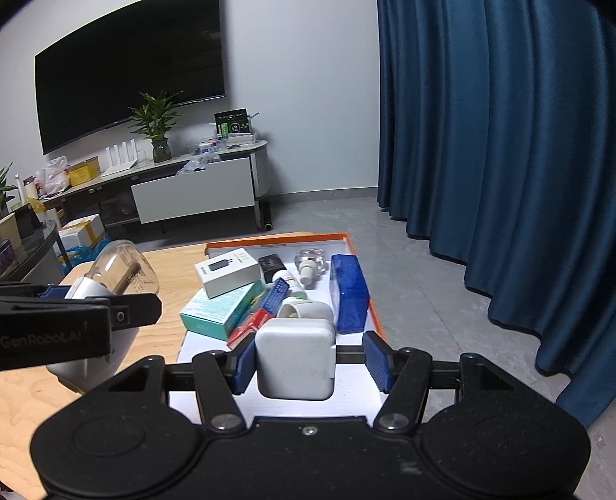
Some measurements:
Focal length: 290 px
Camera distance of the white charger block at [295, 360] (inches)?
4.7 inches

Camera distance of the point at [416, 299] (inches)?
37.7 inches

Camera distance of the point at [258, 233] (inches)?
57.3 inches

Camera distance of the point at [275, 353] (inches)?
4.7 inches

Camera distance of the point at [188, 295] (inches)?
15.8 inches

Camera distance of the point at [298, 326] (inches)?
4.8 inches

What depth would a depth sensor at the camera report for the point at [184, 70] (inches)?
46.2 inches

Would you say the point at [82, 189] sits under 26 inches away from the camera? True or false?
False

